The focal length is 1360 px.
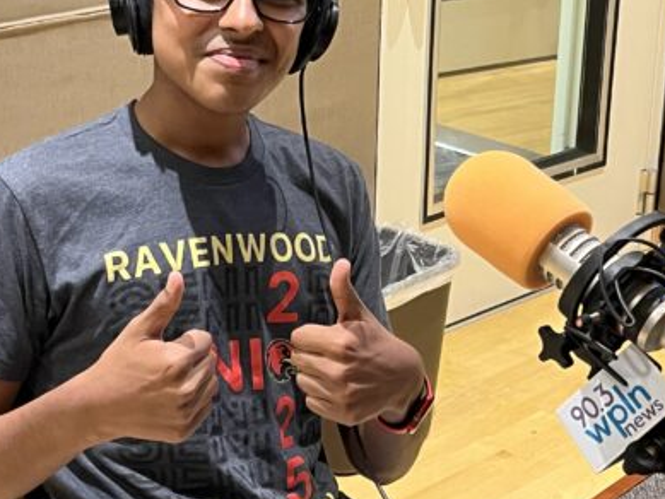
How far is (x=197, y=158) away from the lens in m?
1.31

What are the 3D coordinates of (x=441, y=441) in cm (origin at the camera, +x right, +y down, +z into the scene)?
(23, 40, 287)

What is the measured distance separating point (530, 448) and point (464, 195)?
71.5 inches

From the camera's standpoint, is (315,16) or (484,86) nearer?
(315,16)

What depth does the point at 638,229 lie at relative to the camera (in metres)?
0.93

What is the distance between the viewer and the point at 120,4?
1.24 m

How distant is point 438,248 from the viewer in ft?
9.25

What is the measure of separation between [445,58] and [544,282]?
7.37 ft

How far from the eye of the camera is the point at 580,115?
3.64 m

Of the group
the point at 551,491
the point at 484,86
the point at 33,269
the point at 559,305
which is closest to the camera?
the point at 559,305

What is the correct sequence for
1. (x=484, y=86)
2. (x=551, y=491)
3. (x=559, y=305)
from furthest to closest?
1. (x=484, y=86)
2. (x=551, y=491)
3. (x=559, y=305)

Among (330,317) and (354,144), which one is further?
(354,144)

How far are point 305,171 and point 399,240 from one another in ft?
4.99

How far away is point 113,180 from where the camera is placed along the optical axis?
1266 millimetres

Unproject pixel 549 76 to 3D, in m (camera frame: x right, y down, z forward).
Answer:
(0.57, -0.46, 3.58)

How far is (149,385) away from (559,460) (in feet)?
6.09

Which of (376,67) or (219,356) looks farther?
(376,67)

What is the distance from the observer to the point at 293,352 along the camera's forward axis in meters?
1.19

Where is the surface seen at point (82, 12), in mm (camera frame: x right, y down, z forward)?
(-434, -412, 2351)

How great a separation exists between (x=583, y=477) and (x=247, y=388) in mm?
1606

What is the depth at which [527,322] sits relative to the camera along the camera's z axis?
11.3 feet

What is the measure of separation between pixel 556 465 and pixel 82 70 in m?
1.23

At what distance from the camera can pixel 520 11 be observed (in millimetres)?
3408
